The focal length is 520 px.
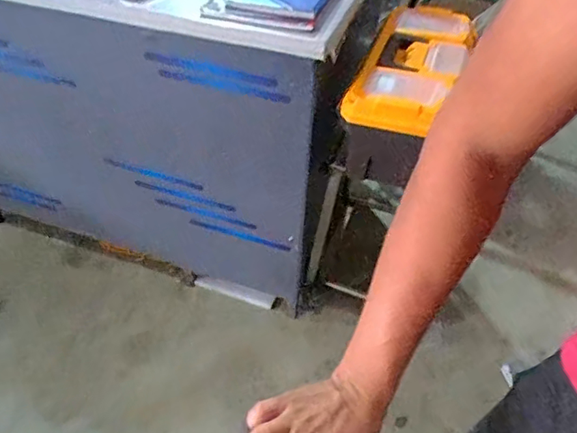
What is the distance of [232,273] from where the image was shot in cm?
153.2

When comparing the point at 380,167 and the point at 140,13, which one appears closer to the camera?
the point at 140,13

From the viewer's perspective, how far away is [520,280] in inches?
66.76

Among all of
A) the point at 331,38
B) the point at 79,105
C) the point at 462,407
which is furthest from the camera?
the point at 462,407

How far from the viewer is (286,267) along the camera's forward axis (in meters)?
1.403

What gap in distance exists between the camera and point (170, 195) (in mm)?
1342

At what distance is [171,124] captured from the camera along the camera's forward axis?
1.196 m

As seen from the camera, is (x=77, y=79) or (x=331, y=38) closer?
(x=331, y=38)

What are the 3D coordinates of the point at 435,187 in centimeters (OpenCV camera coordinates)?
(11.9, -2.4, 43.1)

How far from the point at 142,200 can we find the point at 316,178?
1.692ft

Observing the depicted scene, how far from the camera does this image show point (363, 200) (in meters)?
1.729

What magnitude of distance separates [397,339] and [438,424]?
3.620 ft

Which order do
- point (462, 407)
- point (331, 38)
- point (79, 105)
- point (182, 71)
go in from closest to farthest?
point (331, 38) → point (182, 71) → point (79, 105) → point (462, 407)

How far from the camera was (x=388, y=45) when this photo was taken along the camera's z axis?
1.096 m

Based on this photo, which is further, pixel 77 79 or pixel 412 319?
pixel 77 79

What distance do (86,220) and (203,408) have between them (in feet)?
2.207

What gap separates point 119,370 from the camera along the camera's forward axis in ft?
4.677

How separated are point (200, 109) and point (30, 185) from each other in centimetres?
71.2

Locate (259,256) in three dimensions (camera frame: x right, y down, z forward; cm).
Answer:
(-8.2, 11.2, 143.5)

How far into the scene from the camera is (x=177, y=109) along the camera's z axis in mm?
1163

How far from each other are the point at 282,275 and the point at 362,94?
0.626 metres

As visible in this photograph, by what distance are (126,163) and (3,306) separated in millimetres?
630

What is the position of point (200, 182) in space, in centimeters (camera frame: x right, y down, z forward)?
(-22.0, -8.4, 128.1)
